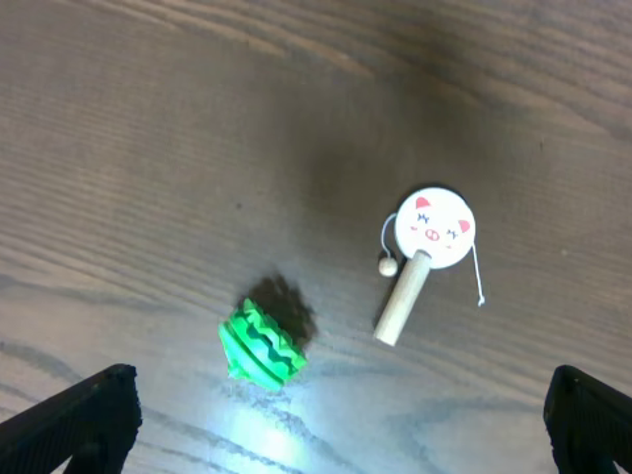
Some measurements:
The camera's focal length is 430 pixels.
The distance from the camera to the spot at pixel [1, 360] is 11.2 inches.
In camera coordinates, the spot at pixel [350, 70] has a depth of 11.3 inches.
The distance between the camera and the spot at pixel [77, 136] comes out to 11.5 inches.
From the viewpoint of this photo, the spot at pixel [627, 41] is 10.9 inches away.
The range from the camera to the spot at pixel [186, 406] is 10.8 inches.
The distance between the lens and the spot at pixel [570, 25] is 11.0 inches.
